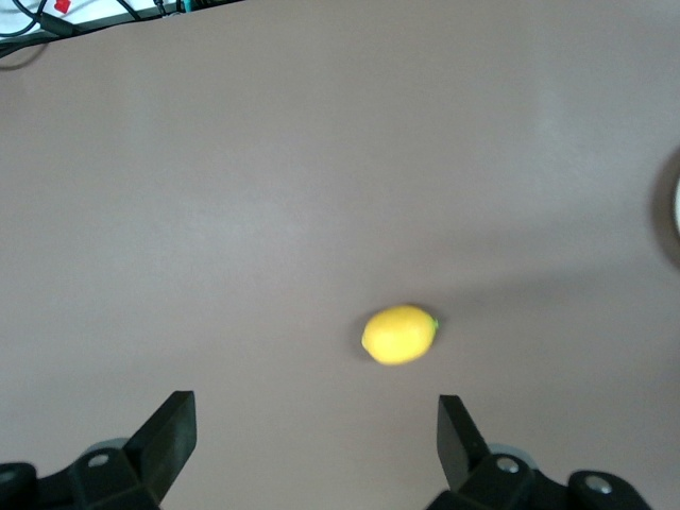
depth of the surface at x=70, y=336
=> Estimated at 55.5 cm.
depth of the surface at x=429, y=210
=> Estimated at 51.4 cm.
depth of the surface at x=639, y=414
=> Estimated at 51.0 cm.
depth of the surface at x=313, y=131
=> Estimated at 51.7 cm.
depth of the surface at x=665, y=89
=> Estimated at 48.6 cm.
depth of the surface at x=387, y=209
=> Estimated at 51.7 cm.
